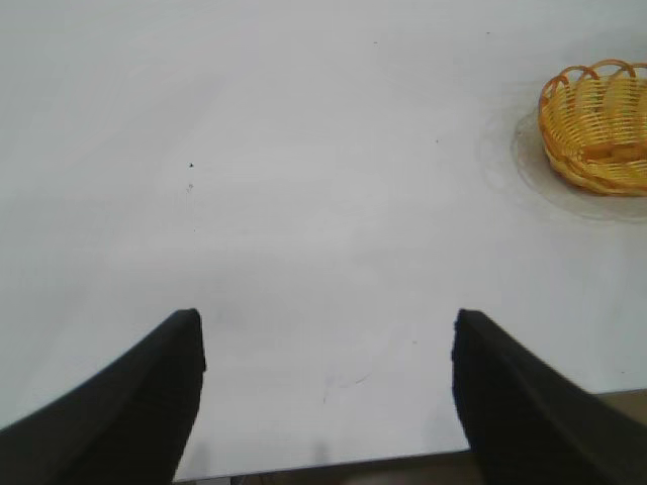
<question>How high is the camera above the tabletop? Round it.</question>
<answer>13 inches</answer>
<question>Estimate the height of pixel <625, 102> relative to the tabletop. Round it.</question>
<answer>1 inch</answer>
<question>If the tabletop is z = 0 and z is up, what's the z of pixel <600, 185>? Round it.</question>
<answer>1 inch</answer>
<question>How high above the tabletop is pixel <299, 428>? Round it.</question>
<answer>0 inches</answer>
